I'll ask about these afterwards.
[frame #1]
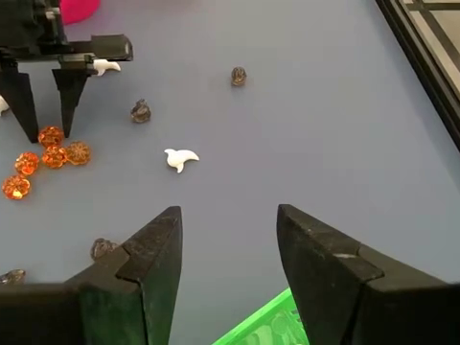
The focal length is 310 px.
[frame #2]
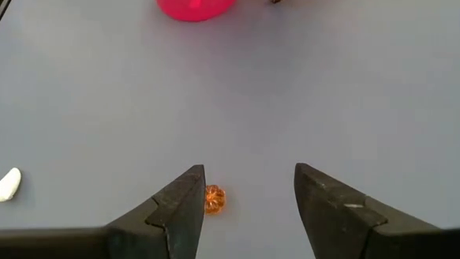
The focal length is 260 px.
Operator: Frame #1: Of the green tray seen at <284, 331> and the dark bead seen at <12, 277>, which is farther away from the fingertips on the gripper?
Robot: The dark bead
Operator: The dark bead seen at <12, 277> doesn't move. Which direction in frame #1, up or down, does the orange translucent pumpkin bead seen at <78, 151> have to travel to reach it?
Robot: Down
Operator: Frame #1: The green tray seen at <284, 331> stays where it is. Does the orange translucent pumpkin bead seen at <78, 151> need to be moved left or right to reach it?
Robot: Right
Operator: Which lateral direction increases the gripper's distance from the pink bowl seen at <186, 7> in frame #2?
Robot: Right
